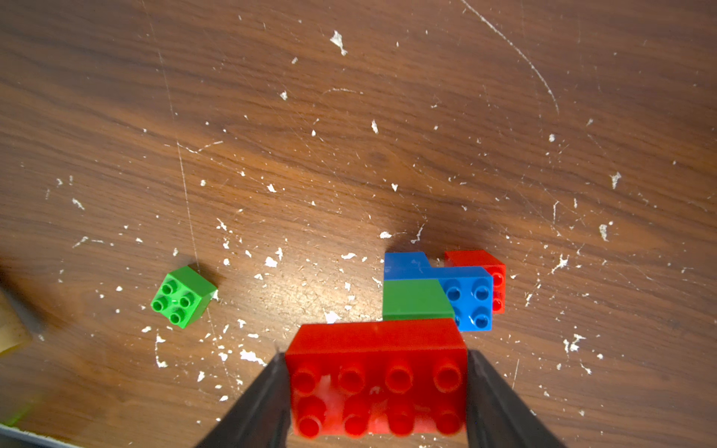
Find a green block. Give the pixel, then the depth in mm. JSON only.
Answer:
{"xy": [414, 298], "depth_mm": 121}

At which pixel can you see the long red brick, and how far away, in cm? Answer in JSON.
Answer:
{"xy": [375, 392], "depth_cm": 8.3}

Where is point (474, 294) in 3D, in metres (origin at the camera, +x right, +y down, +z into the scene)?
(0.057, 0.035, 0.140)

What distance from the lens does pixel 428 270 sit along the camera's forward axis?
0.512 feet

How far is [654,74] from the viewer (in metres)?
0.173

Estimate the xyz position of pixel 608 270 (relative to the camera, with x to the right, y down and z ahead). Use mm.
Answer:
(183, 32, 194)

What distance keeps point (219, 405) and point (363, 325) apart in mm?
225

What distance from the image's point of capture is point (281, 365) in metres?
0.084

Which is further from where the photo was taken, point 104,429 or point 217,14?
point 104,429

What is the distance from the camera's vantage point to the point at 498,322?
0.674ft

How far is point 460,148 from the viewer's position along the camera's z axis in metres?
0.188

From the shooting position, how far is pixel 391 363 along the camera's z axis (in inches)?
3.18

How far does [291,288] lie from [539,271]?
200 millimetres

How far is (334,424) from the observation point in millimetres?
84

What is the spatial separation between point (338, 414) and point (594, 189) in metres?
0.220

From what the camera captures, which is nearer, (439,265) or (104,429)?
(439,265)

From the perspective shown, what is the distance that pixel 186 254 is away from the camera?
212 millimetres

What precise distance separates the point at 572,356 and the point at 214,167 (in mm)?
324

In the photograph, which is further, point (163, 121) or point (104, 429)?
point (104, 429)
